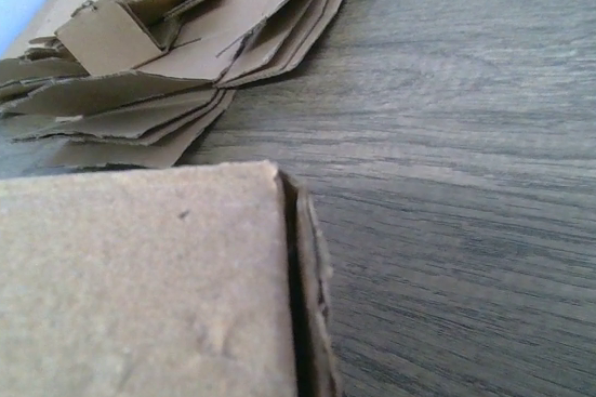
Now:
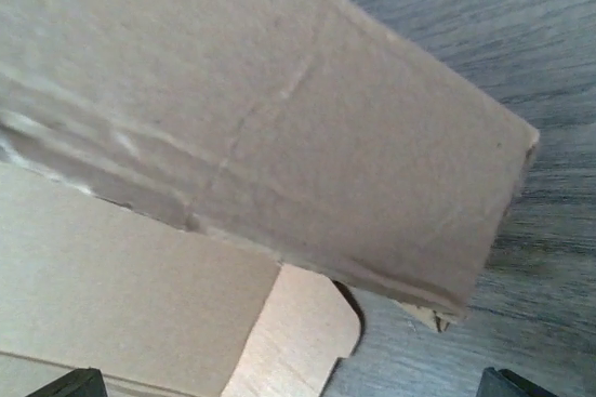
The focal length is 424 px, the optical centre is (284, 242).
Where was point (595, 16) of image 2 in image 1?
[568, 335]
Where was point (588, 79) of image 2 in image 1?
out of view
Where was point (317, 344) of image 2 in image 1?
out of view
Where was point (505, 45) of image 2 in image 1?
[480, 319]
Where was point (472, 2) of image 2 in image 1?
[457, 256]
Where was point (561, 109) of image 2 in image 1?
out of view
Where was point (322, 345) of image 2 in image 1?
out of view
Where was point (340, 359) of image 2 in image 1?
out of view
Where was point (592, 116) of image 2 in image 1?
out of view
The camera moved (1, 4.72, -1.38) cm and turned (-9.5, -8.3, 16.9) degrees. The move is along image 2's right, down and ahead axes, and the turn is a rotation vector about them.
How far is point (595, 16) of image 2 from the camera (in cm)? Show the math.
Match in image 1: (568, 335)
Lens distortion: small
Without the rotation = (568, 335) rotated by (9.5, 8.3, -16.9) degrees = (671, 166)
Parallax in y = 166 - 16 = 150 px
Pixels from centre = 166 - 242 = -76 px
Depth = (focal length * move down - pixels from centre * move ahead) / parallax = (424 * 4.72 - (-76) * (-1.38)) / 150 = (2001.28 - 104.88) / 150 = 1896.4 / 150 = 12.6 cm
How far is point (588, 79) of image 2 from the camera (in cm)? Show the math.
Match in image 1: out of view, so can't triangulate
Depth by eye ≈ 12.3 cm
